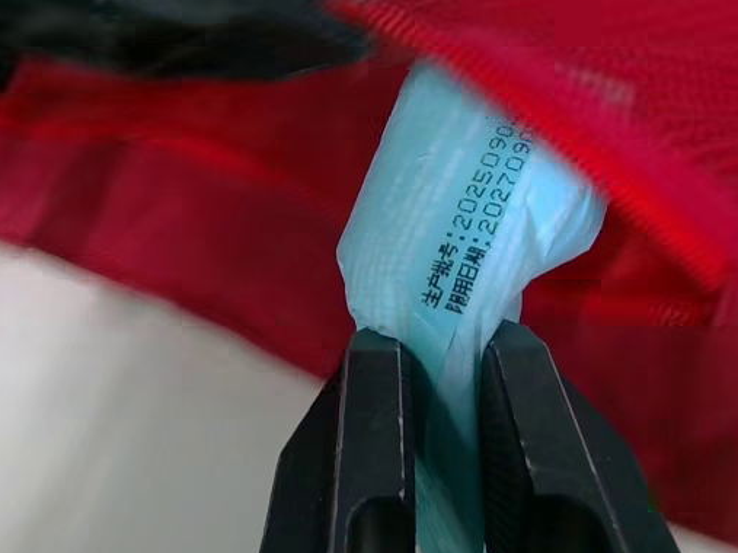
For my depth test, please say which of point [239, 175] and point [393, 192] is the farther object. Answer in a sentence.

Between point [239, 175] and point [393, 192], the object deeper in the scene is point [239, 175].

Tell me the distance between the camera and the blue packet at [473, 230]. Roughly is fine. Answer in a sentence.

The distance between the lens and the blue packet at [473, 230] is 8 centimetres.

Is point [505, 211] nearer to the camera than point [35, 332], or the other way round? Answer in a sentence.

Between point [35, 332] and point [505, 211], the one closer to the camera is point [505, 211].

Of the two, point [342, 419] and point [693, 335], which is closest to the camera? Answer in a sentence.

Between point [693, 335] and point [342, 419], the nearer to the camera turns out to be point [342, 419].

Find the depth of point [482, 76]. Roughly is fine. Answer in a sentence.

The estimated depth of point [482, 76] from the camera is 8 centimetres.

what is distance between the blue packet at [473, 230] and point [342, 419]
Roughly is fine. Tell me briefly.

Straight-line distance, the blue packet at [473, 230] to point [342, 419]: 3 centimetres.

